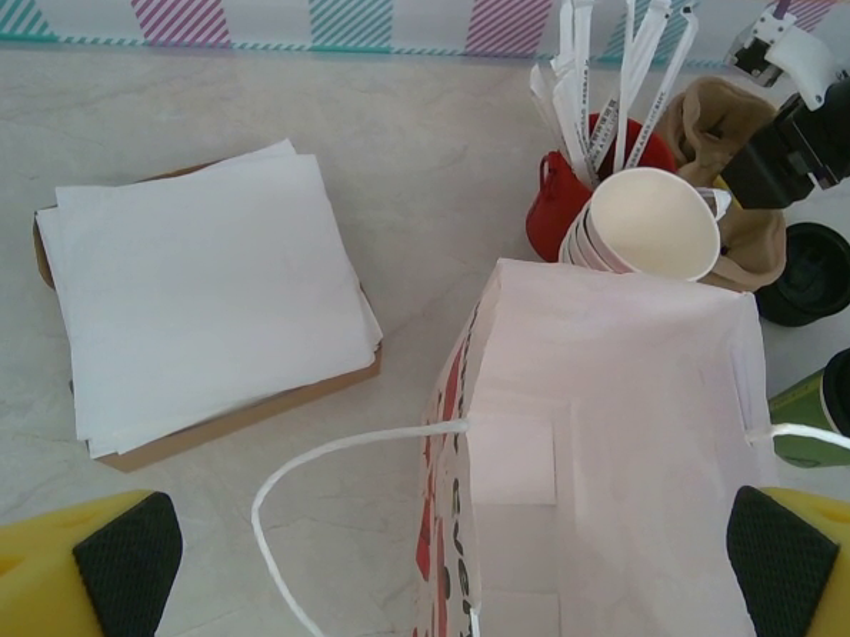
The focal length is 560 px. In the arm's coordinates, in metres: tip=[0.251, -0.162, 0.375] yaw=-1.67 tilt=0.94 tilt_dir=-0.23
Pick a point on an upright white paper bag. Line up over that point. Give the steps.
Upright white paper bag: at (615, 393)
Spot straight below the gripper: (363, 575)
Offset right in the image: about 0.143 m
Offset up in the image: about 0.099 m
Image right, in the arm's axes = (cos(yaw), sin(yaw)) = (cos(-1.67), sin(-1.67)) = (-0.099, -0.995)
Image up, in the arm's axes = (-sin(yaw), cos(yaw)) = (0.995, -0.099)
Move = offset right * image right + offset up * image up = 0.143 * (-0.099, -0.995) + 0.099 * (0.995, -0.099) = (0.084, -0.152) m
New position = tip + move = (0.251, -0.162) + (0.084, -0.152) = (0.335, -0.314) m
Distance to move = sqrt(0.084^2 + (-0.152)^2) = 0.174 m
Lined up already (within 0.02 m)? 0.174 >= 0.02, so no
